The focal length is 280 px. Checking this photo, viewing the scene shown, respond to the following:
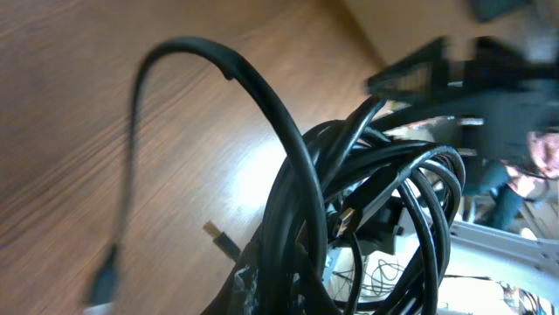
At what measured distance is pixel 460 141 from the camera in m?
0.182

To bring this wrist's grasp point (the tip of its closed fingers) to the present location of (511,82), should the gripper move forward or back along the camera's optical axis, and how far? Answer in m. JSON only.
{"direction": "forward", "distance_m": 0.075}

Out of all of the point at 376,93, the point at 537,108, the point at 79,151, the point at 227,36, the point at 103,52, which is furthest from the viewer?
the point at 227,36

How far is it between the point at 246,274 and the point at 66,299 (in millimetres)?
354

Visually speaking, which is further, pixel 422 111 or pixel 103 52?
pixel 103 52

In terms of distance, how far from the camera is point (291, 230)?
3.73 inches

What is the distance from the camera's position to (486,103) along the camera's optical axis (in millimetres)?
164

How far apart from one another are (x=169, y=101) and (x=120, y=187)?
0.142 metres

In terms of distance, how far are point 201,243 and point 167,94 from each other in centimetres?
22.8

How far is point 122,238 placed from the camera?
35.3 centimetres

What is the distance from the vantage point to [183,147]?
424 millimetres

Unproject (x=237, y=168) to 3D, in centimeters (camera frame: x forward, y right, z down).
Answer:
(47.1, -7.1, 1.7)

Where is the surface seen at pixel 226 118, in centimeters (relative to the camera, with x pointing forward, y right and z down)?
(47.8, -9.0, -6.6)

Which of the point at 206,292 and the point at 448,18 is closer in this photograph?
the point at 206,292

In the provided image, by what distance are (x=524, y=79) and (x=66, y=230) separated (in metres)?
0.441

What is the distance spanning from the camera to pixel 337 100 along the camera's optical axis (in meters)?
0.669

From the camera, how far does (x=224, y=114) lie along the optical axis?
1.569ft

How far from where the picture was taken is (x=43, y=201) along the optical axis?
0.315m

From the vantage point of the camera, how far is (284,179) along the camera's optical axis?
0.318 ft

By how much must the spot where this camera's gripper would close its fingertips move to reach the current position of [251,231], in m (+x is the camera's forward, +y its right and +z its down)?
(0.367, -0.046, 0.086)

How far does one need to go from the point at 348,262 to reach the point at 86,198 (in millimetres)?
434

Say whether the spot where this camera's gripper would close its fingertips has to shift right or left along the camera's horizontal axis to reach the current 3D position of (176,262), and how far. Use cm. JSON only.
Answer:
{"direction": "left", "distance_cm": 14.0}

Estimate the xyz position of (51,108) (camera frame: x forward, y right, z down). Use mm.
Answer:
(337, -274, -59)

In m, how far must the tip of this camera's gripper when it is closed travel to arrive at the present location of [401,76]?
0.234

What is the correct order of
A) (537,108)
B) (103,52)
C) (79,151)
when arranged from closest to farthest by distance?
(537,108), (79,151), (103,52)

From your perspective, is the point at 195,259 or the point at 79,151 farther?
the point at 195,259

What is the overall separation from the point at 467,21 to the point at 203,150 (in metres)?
0.690
